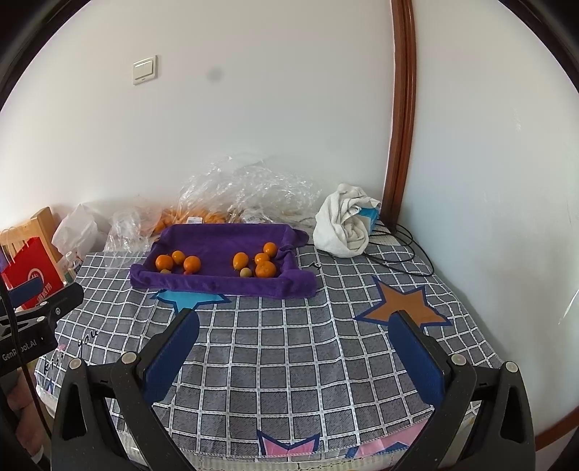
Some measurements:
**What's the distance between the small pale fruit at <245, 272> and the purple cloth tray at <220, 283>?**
roughly 5.7 centimetres

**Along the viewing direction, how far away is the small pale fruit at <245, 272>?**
roughly 44.1 centimetres

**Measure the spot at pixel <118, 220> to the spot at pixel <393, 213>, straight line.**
roughly 90.3 centimetres

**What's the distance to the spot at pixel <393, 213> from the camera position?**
roughly 72.3 centimetres

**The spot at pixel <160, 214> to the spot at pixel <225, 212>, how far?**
roughly 20.7 centimetres

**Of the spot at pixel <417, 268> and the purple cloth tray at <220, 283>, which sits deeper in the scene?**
the spot at pixel <417, 268>

